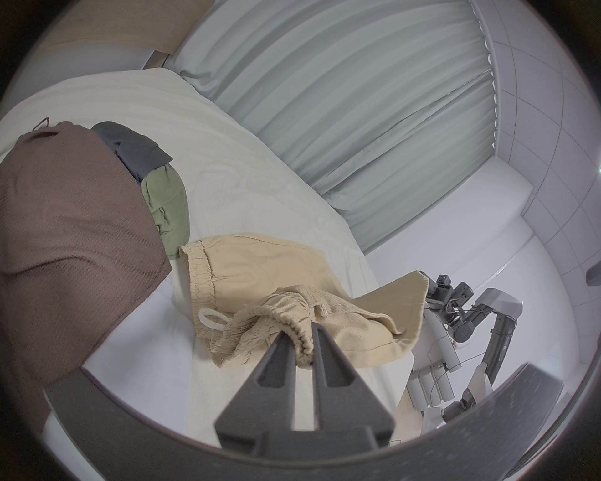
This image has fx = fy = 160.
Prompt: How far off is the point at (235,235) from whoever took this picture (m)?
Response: That's 0.278 m.

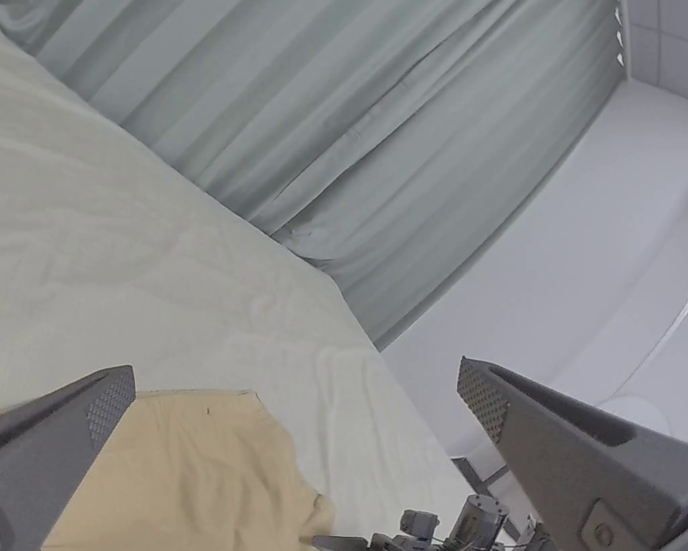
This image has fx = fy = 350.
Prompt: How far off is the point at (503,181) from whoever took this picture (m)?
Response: That's 1.941 m.

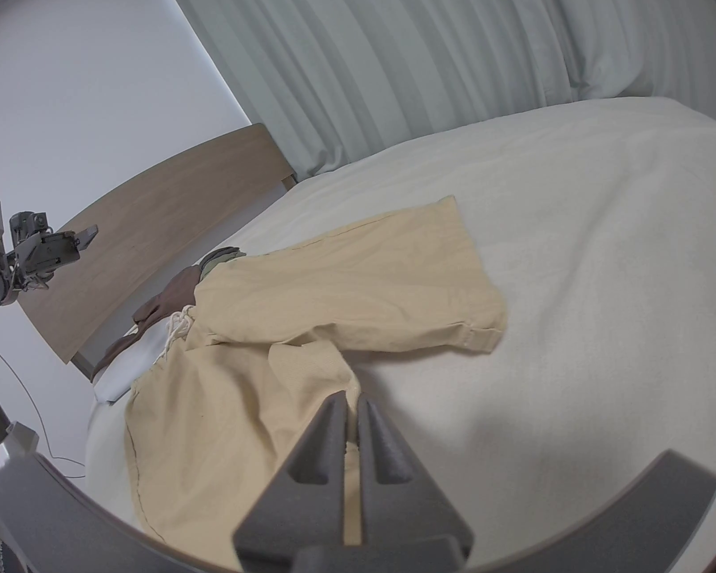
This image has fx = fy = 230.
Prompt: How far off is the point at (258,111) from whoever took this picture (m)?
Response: That's 1.046 m.

